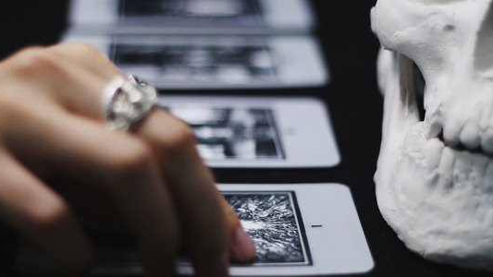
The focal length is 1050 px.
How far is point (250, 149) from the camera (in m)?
0.456
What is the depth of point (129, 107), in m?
0.332
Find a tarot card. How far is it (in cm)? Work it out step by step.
Pixel: (215, 61)
Edges: (64, 39), (325, 66)
Size in pixels = √((325 - 64)² + (66 - 39)²) = 262 px
Physical size ≈ 13.6 cm
Distance = focal length × physical size / size in pixels = 1050 × 13.6 / 262 = 54.5 cm
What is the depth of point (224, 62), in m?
0.538
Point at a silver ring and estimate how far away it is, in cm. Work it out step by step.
Pixel: (127, 101)
Edges: (105, 119), (148, 83)
Size in pixels = √((148 - 105)² + (119 - 83)²) = 56 px
Physical size ≈ 1.8 cm
Distance = focal length × physical size / size in pixels = 1050 × 1.8 / 56 = 33.8 cm
